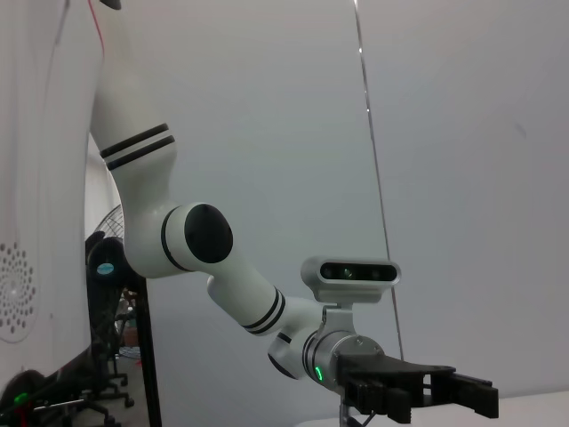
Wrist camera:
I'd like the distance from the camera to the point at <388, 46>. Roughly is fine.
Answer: 0.93 m
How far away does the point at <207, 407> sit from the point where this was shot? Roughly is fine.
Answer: 0.94 m
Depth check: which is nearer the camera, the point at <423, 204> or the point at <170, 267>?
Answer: the point at <170, 267>
